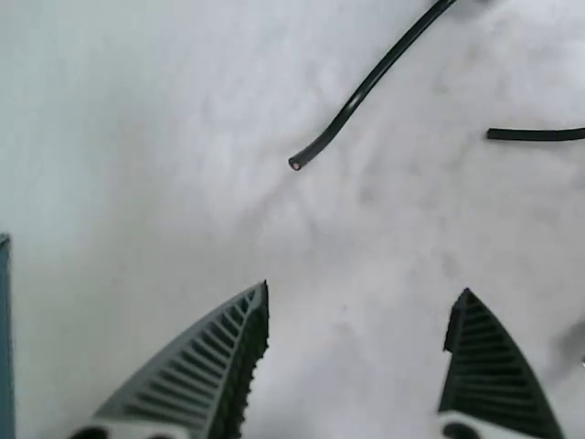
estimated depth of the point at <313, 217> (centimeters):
17
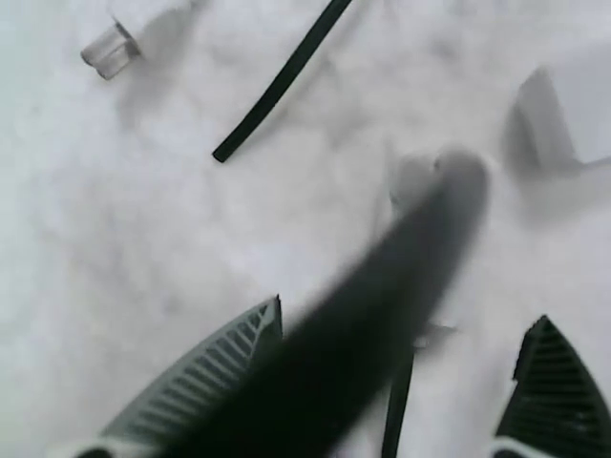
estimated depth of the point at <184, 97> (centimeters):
14
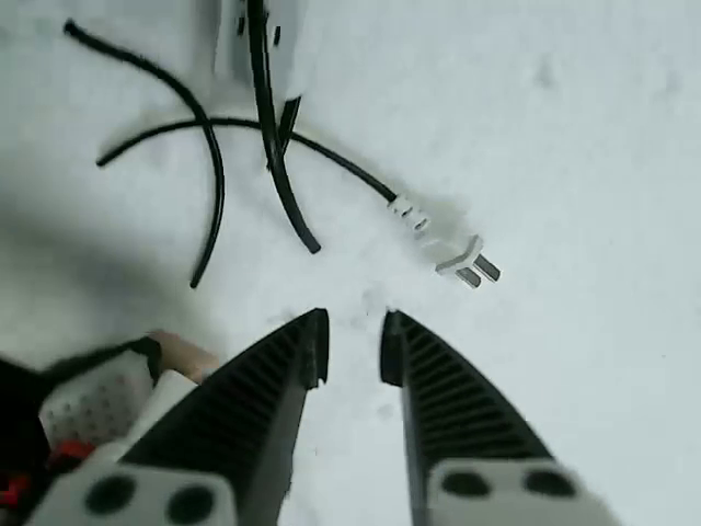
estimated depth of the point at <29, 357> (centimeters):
23
